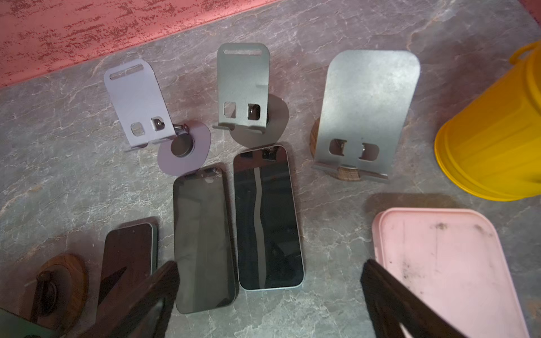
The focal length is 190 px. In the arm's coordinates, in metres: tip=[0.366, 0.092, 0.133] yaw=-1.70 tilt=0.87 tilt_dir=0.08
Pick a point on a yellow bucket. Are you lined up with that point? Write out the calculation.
Yellow bucket: at (487, 144)
Spot straight below the gripper: (291, 258)
Error right in the picture ≈ 0.166 m
Error up in the picture ≈ 0.080 m
Picture right, in the arm's axes = (cos(yaw), sin(yaw)) = (cos(-1.70), sin(-1.70)) = (-0.129, -0.992)
Picture up, in the arm's axes = (-sin(yaw), cos(yaw)) = (0.992, -0.129)
Move = error right * picture right + error up * picture up = 0.166 * (-0.129, -0.992) + 0.080 * (0.992, -0.129) = (0.058, -0.175) m
Target = tip + move = (0.366, 0.092) + (0.058, -0.175) = (0.424, -0.083) m
Distance to move = sqrt(0.058^2 + (-0.175)^2) = 0.184 m
Lined up (within 0.02 m)? 0.184 >= 0.02, so no
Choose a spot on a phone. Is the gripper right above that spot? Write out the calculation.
Phone: at (271, 268)
Spot straight below the gripper: (291, 258)
Error right in the picture ≈ -0.022 m
Error up in the picture ≈ -0.010 m
Picture right, in the arm's axes = (cos(yaw), sin(yaw)) = (cos(-1.70), sin(-1.70)) = (-0.129, -0.992)
Picture up, in the arm's axes = (-sin(yaw), cos(yaw)) = (0.992, -0.129)
Move = error right * picture right + error up * picture up = -0.022 * (-0.129, -0.992) + (-0.010) * (0.992, -0.129) = (-0.007, 0.023) m
Target = tip + move = (0.366, 0.092) + (-0.007, 0.023) = (0.359, 0.115) m
Distance to move = sqrt((-0.007)^2 + 0.023^2) = 0.024 m
Lined up (within 0.02 m)? 0.024 >= 0.02, so no
